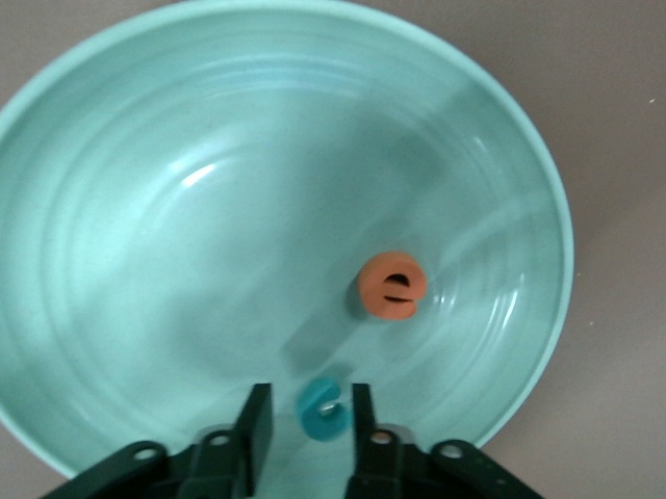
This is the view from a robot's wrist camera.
**Question:** What's the straight-line gap from fingertip to the green plate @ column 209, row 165? Tell me briefly.
**Answer:** 102 mm.

